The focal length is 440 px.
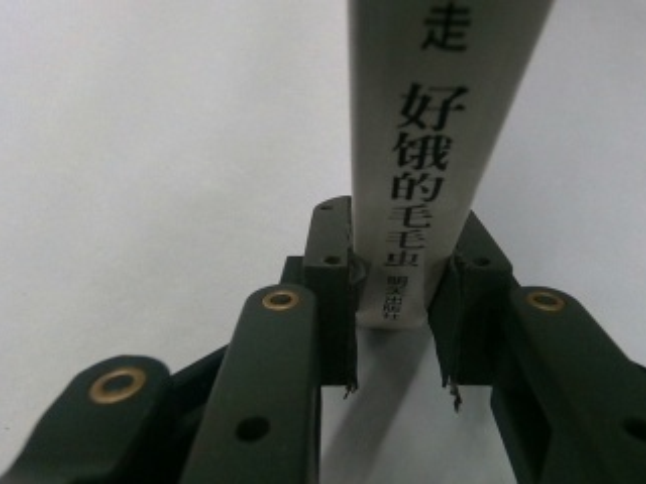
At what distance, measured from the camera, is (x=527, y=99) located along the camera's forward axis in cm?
13.4

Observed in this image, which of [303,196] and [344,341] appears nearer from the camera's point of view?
[344,341]

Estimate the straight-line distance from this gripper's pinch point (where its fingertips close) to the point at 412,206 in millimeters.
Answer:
48

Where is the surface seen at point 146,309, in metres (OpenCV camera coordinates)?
(-0.045, 0.017, 0.116)

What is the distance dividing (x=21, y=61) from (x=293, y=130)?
0.366 feet

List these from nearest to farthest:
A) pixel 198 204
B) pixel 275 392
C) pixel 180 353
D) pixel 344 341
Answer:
pixel 275 392
pixel 344 341
pixel 180 353
pixel 198 204

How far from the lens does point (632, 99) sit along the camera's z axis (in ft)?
0.42

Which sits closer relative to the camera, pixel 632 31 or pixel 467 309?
pixel 467 309

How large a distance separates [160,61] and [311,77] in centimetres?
5.7

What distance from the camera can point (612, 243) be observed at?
10.8cm

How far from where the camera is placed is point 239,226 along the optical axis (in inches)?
4.90

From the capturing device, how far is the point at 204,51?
162mm

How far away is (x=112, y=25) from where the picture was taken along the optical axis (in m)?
0.18

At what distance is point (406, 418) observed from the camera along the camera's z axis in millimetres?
95

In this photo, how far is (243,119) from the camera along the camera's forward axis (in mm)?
143

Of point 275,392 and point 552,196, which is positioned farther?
point 552,196

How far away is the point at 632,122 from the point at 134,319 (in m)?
0.15

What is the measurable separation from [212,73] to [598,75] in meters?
0.13

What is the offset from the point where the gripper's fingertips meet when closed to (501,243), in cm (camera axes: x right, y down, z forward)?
(2.7, -0.2, 0.2)

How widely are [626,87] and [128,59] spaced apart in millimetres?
172

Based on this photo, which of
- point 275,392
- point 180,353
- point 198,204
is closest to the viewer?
point 275,392

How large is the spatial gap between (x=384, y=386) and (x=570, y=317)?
48 mm

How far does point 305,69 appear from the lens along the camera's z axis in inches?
5.96

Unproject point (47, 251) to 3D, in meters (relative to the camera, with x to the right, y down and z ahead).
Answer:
(-0.076, 0.003, 0.128)

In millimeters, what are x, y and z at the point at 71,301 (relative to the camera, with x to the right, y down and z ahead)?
(-65, 16, 120)

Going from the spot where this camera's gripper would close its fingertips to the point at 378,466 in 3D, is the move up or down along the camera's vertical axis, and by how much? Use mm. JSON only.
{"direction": "down", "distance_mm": 45}

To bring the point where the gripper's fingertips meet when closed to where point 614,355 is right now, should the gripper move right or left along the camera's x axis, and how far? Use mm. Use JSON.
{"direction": "right", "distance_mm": 20}
